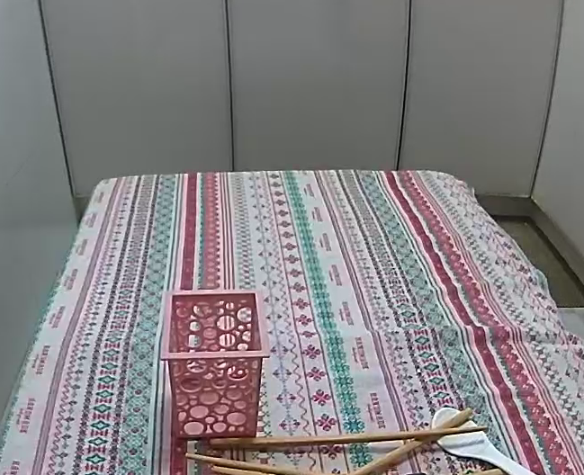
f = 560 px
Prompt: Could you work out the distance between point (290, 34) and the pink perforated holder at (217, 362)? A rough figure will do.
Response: approx. 95 cm

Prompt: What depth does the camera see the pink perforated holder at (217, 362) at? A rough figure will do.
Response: approx. 39 cm

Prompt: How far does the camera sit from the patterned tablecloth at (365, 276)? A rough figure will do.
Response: approx. 65 cm

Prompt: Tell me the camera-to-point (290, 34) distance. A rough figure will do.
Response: approx. 116 cm

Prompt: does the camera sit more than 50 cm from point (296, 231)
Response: yep

